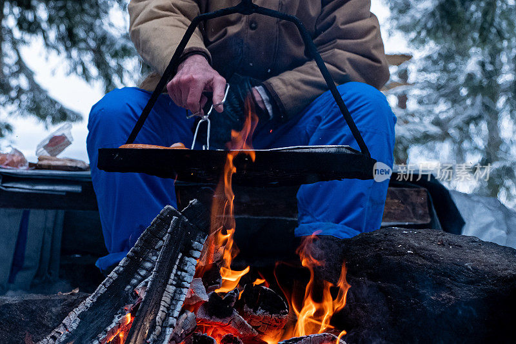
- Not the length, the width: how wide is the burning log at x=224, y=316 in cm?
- 8.2 cm.
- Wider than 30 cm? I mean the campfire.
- Yes.
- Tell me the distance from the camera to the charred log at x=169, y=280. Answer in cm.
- 89.1 cm.
